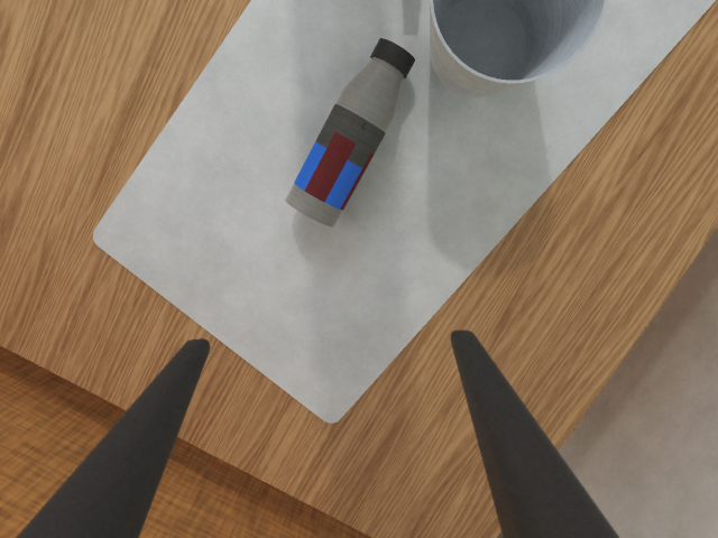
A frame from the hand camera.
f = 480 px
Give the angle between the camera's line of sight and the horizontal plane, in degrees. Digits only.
78
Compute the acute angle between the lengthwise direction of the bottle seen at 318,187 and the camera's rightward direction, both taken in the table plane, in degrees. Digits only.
61
